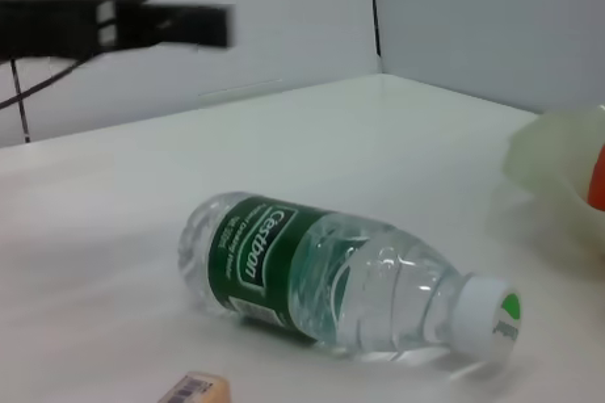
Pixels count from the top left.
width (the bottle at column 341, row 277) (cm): 6.1
